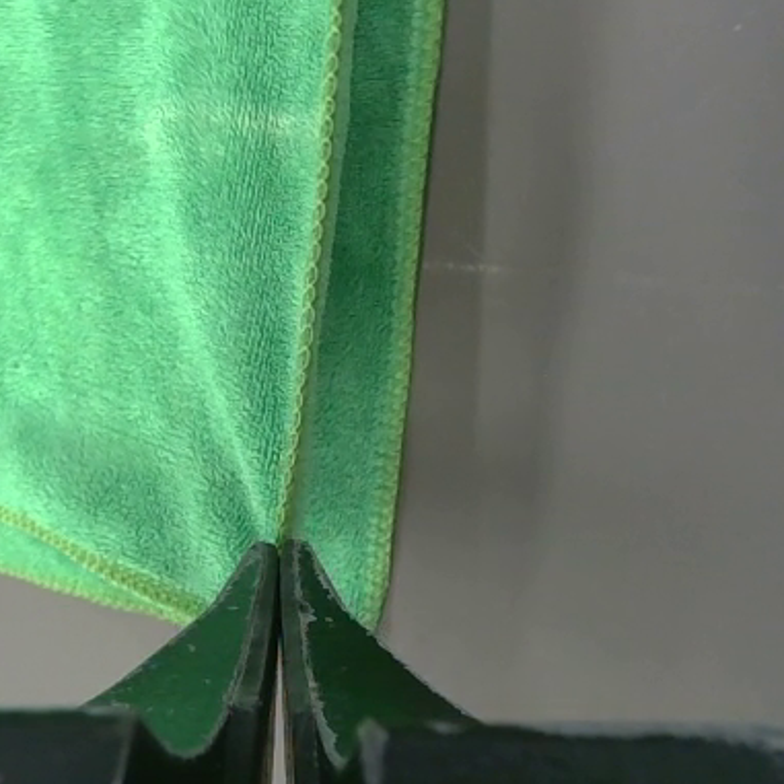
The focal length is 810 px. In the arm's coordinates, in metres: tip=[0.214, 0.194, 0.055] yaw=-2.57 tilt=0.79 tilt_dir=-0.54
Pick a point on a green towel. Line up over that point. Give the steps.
Green towel: pixel (33, 235)
Going straight down, the gripper lands at: (355, 505)
Error right in the image ≈ -0.085 m
Error up in the image ≈ 0.062 m
Image right, in the arm's axes = (cos(yaw), sin(yaw)) = (cos(-2.57), sin(-2.57)) = (-0.841, -0.541)
Image up, in the arm's axes = (-sin(yaw), cos(yaw)) = (0.541, -0.841)
Move = error right · image right + error up · image up = -0.085 · (-0.841, -0.541) + 0.062 · (0.541, -0.841) = (0.105, -0.006) m
Goal = tip + move = (0.214, 0.194) + (0.105, -0.006) = (0.319, 0.188) m
Distance to move = √(0.105² + (-0.006)²) = 0.105 m
Already lined up (within 0.02 m)? 0.105 ≥ 0.02, so no
